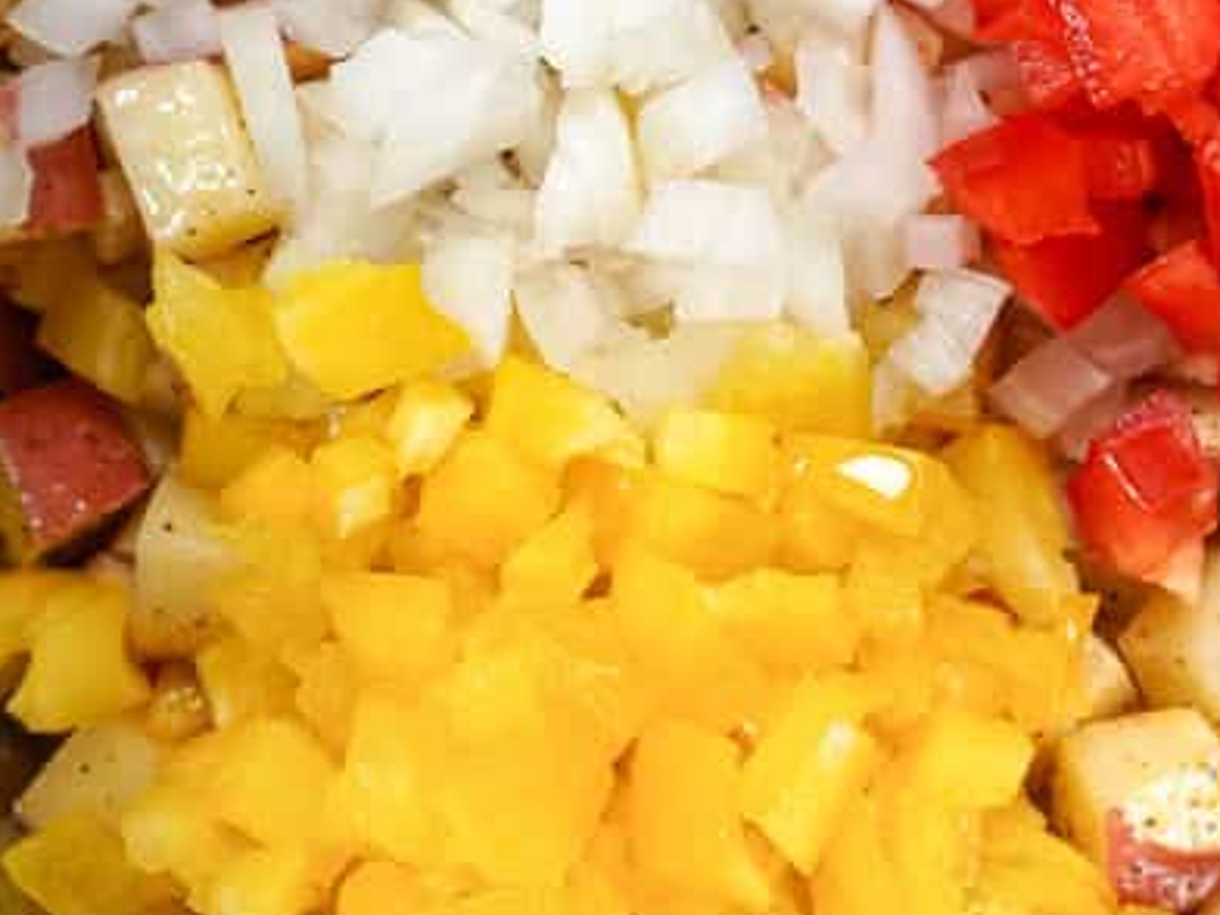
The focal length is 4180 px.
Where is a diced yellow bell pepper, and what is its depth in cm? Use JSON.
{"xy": [362, 328], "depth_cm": 31.7}
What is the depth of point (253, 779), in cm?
31.1
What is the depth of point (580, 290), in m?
0.33
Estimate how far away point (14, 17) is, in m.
0.33
